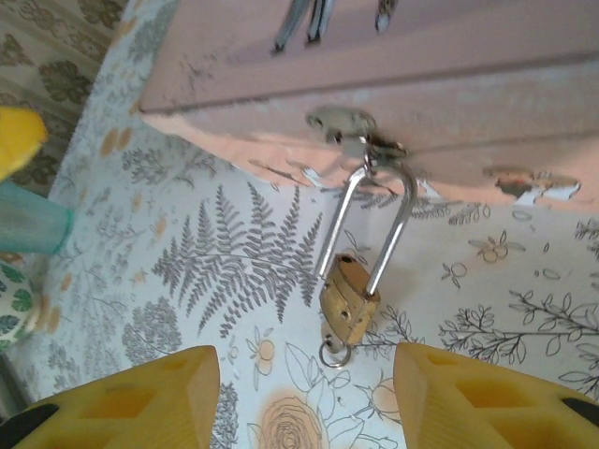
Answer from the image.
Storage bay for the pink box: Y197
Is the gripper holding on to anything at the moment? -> No, the gripper doesn't appear to be holding anything.
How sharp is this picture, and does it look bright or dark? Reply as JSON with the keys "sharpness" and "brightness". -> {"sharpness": "somewhat soft", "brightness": "bright"}
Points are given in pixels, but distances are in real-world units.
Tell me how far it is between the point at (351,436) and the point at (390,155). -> 116 mm
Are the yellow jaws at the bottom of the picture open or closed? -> Open
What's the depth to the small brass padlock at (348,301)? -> 149 mm
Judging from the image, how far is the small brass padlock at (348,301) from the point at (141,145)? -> 301 mm
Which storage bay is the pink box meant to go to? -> Bay Y197
